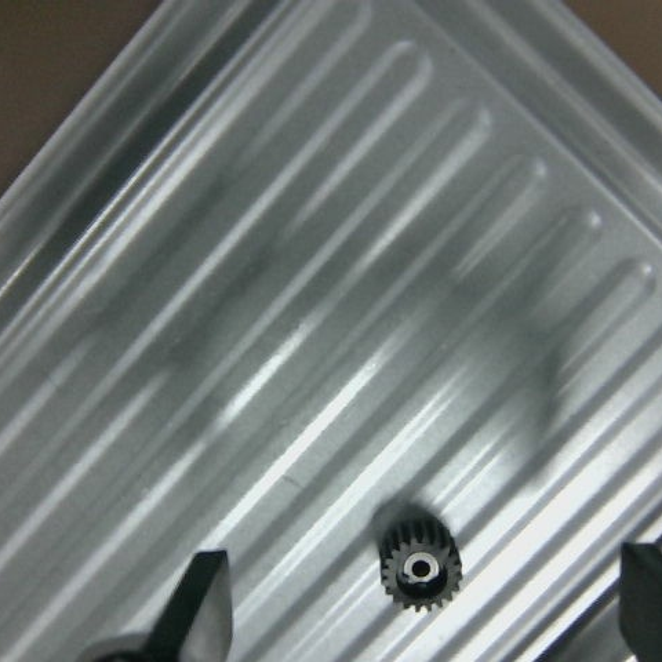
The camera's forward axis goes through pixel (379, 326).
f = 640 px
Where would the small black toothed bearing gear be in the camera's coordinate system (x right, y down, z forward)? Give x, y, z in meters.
0.011, 0.063, 0.167

